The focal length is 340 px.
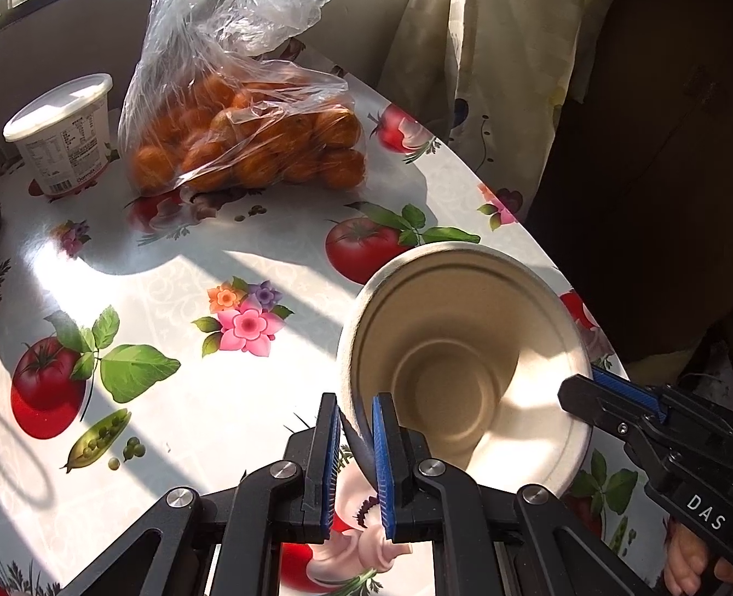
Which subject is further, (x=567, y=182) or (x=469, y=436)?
(x=567, y=182)

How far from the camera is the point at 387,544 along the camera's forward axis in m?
0.139

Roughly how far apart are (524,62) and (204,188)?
0.403 meters

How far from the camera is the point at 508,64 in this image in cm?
32.7

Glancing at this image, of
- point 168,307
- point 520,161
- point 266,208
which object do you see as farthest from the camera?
point 520,161

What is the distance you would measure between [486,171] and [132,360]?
0.459m

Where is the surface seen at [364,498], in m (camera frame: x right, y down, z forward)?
(0.000, 0.102, 0.151)

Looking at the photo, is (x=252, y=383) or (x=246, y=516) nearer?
(x=246, y=516)

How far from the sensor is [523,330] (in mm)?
169

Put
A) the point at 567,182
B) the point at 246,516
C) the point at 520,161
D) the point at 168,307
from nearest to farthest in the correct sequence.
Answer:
the point at 246,516, the point at 168,307, the point at 520,161, the point at 567,182

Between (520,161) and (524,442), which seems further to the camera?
(520,161)

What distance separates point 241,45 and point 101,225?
0.583 feet

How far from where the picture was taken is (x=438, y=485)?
71 millimetres

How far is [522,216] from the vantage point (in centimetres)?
46.5

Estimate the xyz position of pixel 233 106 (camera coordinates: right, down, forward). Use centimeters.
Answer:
(-10.4, -15.6, 22.4)

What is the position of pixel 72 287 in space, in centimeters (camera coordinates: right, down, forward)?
(-20.6, -1.2, 17.0)

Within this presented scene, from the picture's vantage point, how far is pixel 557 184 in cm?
77.2

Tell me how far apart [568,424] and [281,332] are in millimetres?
166

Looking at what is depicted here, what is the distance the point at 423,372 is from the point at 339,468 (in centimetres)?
6.7

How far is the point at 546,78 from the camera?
323mm

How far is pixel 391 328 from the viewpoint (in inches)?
6.22

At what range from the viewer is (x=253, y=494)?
65 millimetres

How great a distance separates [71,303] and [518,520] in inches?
10.34
